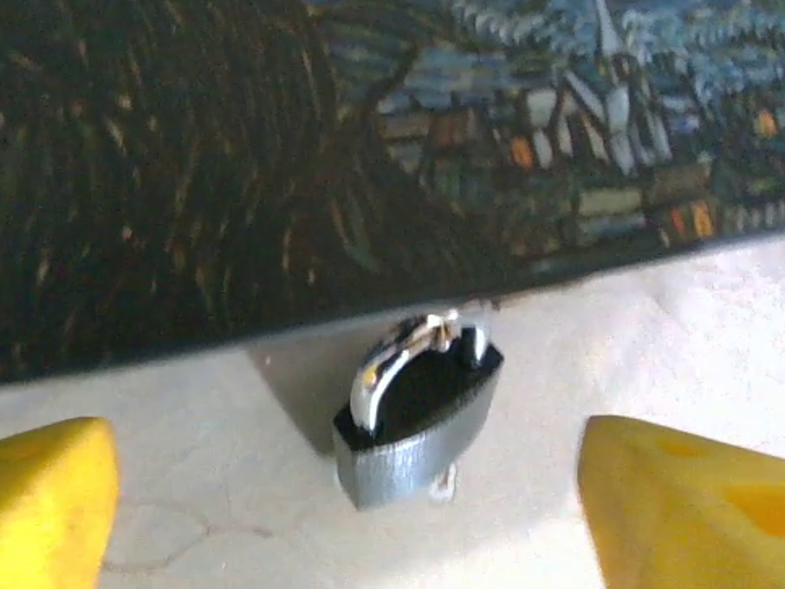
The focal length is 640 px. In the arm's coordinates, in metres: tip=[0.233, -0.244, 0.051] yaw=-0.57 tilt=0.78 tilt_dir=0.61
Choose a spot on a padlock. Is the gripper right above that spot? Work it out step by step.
Padlock: at (416, 414)
Going straight down, the gripper lands at: (282, 435)
Error right in the image: about 0.014 m
Error up in the image: about 0.006 m
Image right, in the arm's axes = (cos(yaw), sin(yaw)) = (cos(-0.57), sin(-0.57)) = (0.842, -0.540)
Image up, in the arm's axes = (-sin(yaw), cos(yaw)) = (0.540, 0.842)
Move = error right * image right + error up * image up = 0.014 * (0.842, -0.540) + 0.006 * (0.540, 0.842) = (0.015, -0.003) m
New position = tip + move = (0.233, -0.244) + (0.015, -0.003) = (0.248, -0.247) m
Length of the move = sqrt(0.015^2 + (-0.003)^2) = 0.015 m
Lined up (within 0.02 m)? 0.015 < 0.02, so yes
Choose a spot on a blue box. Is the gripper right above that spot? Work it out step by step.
Blue box: at (318, 65)
Going straight down, the gripper lands at: (282, 435)
Error right in the image: about -0.018 m (measured in the arm's xy plane; from this camera angle, the point appears right of the landing spot)
Error up in the image: about 0.039 m
Image right, in the arm's axes = (cos(yaw), sin(yaw)) = (cos(-0.57), sin(-0.57)) = (0.842, -0.540)
Image up, in the arm's axes = (-sin(yaw), cos(yaw)) = (0.540, 0.842)
Move = error right * image right + error up * image up = -0.018 * (0.842, -0.540) + 0.039 * (0.540, 0.842) = (0.006, 0.043) m
New position = tip + move = (0.233, -0.244) + (0.006, 0.043) = (0.239, -0.201) m
Length of the move = sqrt(0.006^2 + 0.043^2) = 0.043 m
Lined up (within 0.02 m)? 0.043 >= 0.02, so no
